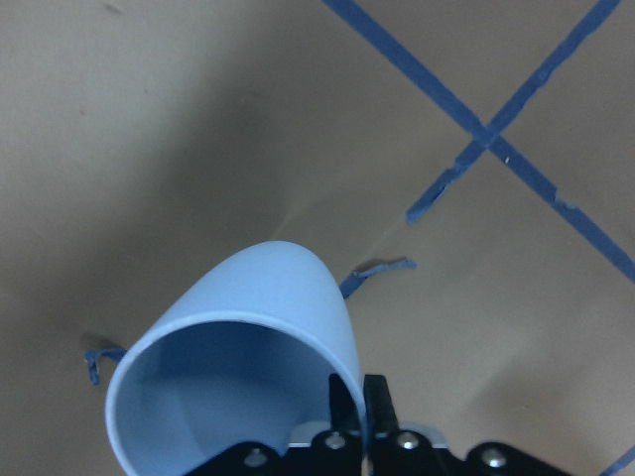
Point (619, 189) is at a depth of 24.5 cm.
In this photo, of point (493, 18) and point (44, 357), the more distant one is point (44, 357).
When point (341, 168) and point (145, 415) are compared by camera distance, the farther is point (341, 168).
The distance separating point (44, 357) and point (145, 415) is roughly 15.1 cm.
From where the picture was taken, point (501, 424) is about 29.2 cm away.
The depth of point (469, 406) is 28.7 cm.
